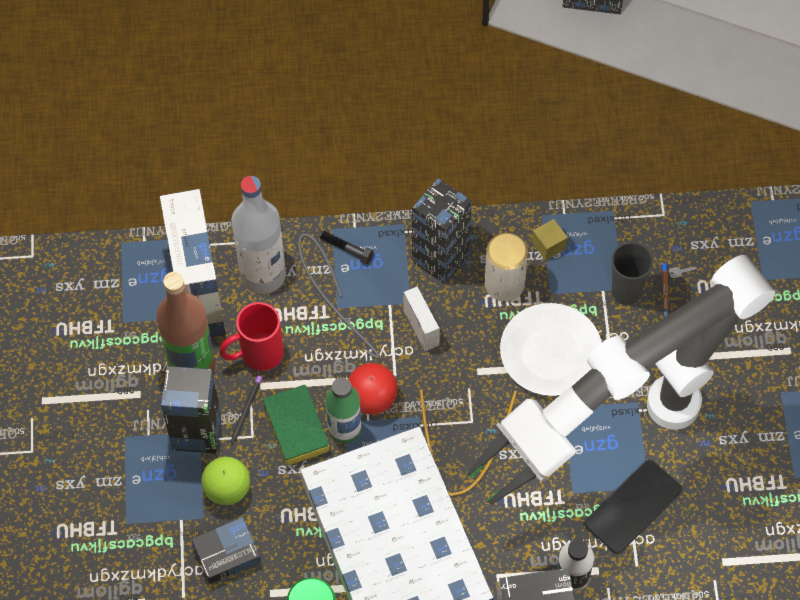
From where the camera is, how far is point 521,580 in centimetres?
330.7

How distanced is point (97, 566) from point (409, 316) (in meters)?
0.643

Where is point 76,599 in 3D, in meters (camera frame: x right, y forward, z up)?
(-0.499, 3.464, -0.462)

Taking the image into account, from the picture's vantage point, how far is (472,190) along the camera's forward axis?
4717mm

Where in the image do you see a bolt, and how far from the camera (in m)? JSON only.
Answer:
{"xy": [348, 247], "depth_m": 3.712}

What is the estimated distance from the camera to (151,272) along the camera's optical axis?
12.191 feet

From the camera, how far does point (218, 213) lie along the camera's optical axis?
4697 millimetres

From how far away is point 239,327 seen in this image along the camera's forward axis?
3.573 metres

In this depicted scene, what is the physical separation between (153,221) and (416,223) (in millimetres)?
1228

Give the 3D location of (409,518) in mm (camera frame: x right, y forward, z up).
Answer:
(15, 3459, -337)

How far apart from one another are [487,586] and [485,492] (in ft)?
0.605

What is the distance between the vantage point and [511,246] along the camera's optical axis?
11.794ft

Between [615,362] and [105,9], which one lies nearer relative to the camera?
[615,362]

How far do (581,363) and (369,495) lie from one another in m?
0.423

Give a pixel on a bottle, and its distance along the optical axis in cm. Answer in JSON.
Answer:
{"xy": [258, 240], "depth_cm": 352.9}

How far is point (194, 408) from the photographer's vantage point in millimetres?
3414

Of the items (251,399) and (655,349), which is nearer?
(655,349)

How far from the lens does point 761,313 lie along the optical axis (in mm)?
3674

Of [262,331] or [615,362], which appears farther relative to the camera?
[262,331]
